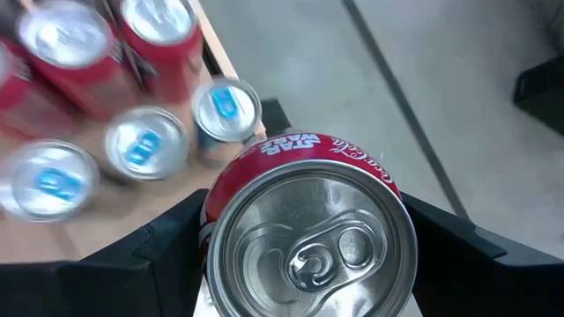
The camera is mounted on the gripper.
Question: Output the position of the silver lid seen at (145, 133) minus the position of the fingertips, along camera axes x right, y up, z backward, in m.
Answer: (-0.107, 0.034, -0.096)

